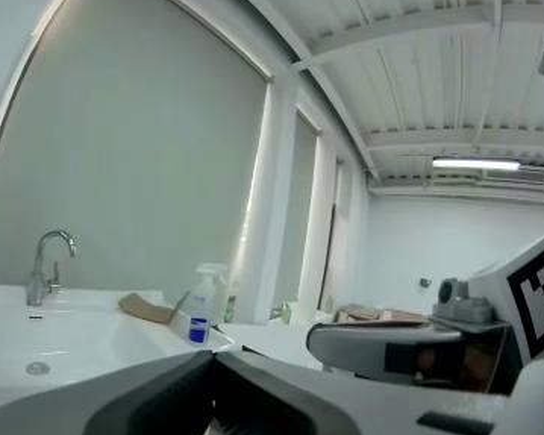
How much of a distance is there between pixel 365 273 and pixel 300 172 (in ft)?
9.09

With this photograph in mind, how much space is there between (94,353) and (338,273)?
3.17 metres

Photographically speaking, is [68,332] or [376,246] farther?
[376,246]

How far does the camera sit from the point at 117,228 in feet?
2.95

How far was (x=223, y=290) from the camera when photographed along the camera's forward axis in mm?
1568

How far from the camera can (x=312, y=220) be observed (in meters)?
2.67

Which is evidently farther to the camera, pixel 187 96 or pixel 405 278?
pixel 405 278

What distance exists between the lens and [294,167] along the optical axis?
2.35 meters

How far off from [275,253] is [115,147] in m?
1.29

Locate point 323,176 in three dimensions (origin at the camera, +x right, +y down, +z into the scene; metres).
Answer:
(0.612, -0.482, 2.767)

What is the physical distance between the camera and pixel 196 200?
1315 mm

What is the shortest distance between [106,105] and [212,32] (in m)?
1.06

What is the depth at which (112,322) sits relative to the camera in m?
0.58

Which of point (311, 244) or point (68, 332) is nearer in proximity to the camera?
point (68, 332)

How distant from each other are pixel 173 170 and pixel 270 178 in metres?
0.80

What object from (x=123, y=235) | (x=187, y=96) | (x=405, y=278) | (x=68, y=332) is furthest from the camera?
(x=405, y=278)

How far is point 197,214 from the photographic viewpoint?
1.32 meters

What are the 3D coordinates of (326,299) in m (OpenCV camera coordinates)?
(0.805, 1.140, 3.192)

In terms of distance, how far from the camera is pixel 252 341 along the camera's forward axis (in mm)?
1009

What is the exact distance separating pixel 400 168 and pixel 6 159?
510.3 centimetres

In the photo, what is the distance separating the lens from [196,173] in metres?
1.31

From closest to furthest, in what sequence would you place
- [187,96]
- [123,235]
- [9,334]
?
[9,334] < [123,235] < [187,96]

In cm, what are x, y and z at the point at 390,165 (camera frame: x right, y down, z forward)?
(218.3, -94.9, 418.0)
